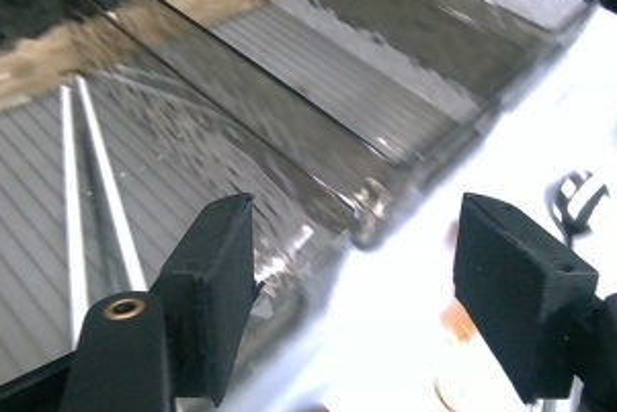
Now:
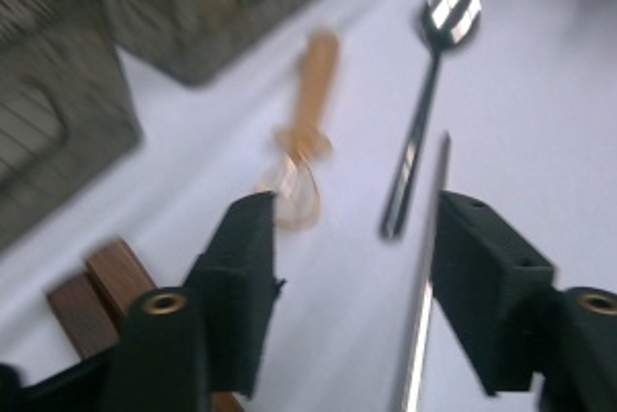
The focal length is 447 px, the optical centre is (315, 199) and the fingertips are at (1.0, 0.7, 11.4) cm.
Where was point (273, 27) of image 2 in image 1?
[427, 194]
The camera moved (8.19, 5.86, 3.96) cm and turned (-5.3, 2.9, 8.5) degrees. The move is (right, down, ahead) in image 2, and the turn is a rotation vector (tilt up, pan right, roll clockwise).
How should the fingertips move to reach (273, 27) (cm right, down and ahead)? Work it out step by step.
In image 1: (427, 194)
Lens distortion: small
Without the rotation = (427, 194) rotated by (5.3, -2.9, -8.5) degrees = (399, 138)
Disparity in x = 399 - 273 = 126 px
Pixels from centre = 399 - 315 = 84 px
Depth = (focal length * move right - pixels from centre * move ahead) / disparity = (447 * 8.19 - 84 * 3.96) / 126 = (3660.93 - 332.64) / 126 = 3328.29 / 126 = 26.4 cm
Right of the camera = (x - centre x) * depth / focal length = (273 - 315) * 26.4 / 447 = -2.5 cm
Down from the camera = (y - centre y) * depth / focal length = (27 - 199) * 26.4 / 447 = -10.2 cm
From the fingertips = (right, down, depth) - fingertips = (-2.5, -10.2, 26.4) - (1.0, 0.7, 11.4) = (-3.5, -10.9, 15.0) cm
Between the fingers? no
